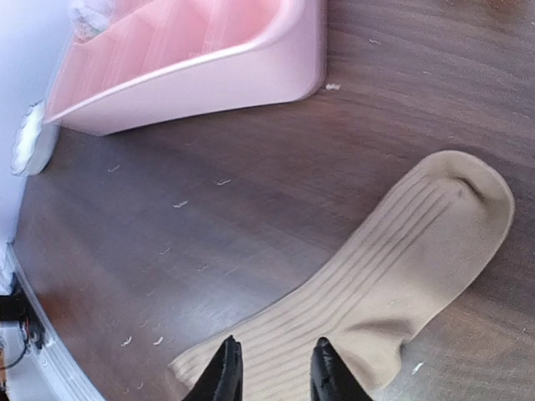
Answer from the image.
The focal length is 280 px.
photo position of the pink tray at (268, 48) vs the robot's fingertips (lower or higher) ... higher
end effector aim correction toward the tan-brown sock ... right by 0.10 meters / up by 0.01 meters
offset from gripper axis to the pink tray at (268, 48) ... left by 0.00 meters / up by 0.11 meters
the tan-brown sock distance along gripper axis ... 0.07 meters
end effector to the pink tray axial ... 0.09 meters
